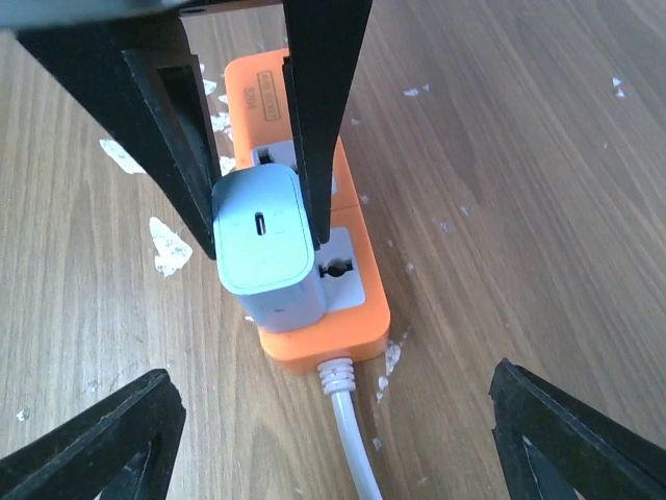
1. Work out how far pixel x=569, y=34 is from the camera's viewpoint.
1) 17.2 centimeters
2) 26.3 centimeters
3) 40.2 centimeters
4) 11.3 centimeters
2)
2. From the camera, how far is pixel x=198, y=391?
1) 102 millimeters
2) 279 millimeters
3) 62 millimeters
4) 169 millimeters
4)
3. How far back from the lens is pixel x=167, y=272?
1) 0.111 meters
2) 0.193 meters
2)
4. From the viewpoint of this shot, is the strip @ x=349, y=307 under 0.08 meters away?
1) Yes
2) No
2)
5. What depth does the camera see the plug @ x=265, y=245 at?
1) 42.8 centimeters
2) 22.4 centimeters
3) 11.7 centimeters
3)
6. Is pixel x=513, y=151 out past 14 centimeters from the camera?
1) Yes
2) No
1)
